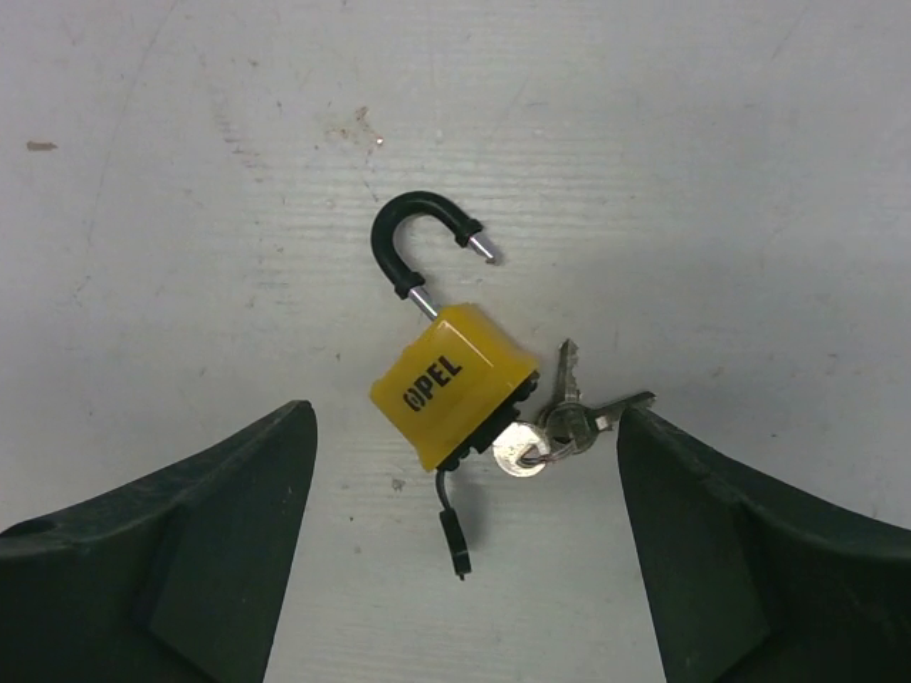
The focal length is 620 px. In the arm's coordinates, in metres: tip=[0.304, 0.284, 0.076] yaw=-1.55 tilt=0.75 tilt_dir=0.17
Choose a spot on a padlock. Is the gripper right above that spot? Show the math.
Padlock: at (454, 384)
Going straight down, the gripper lands at: (486, 382)
Gap right in the picture ~ -0.011 m
Gap up in the picture ~ -0.001 m
Picture right, in the arm's axes = (cos(yaw), sin(yaw)) = (cos(-1.55), sin(-1.55)) = (0.021, -1.000)
Picture up, in the arm's axes = (-sin(yaw), cos(yaw)) = (1.000, 0.021)
Move = gap right * picture right + gap up * picture up = -0.011 * (0.021, -1.000) + (-0.001) * (1.000, 0.021) = (-0.001, 0.011) m
Target = tip + move = (0.304, 0.284) + (-0.001, 0.011) = (0.303, 0.295) m
Length of the move = sqrt((-0.001)**2 + 0.011**2) = 0.011 m
Lined up (within 0.02 m)? 0.011 < 0.02, so yes
